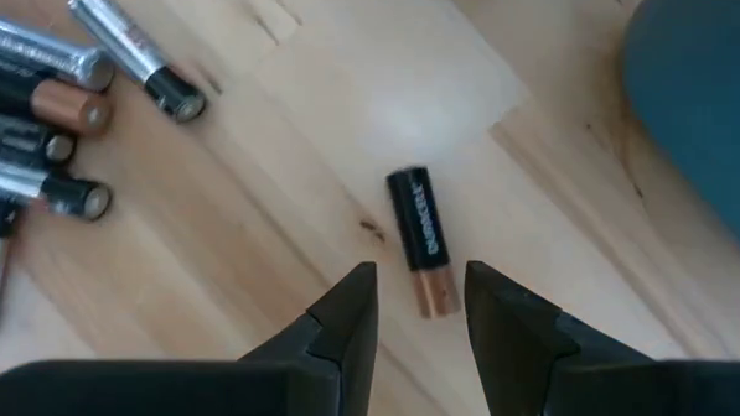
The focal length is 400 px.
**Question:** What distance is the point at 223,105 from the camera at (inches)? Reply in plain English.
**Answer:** The point at 223,105 appears at a camera distance of 5.5 inches.

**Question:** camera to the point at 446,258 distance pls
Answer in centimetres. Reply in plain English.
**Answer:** The depth of the point at 446,258 is 12.6 centimetres.

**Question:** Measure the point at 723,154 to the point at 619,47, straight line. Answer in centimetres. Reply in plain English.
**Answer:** The actual distance between the point at 723,154 and the point at 619,47 is close to 5.3 centimetres.

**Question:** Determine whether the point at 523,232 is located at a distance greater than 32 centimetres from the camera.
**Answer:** no

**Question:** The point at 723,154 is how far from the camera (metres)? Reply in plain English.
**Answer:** Relative to the camera, the point at 723,154 sits at a depth of 0.105 metres.

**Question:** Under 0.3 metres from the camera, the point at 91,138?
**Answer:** yes

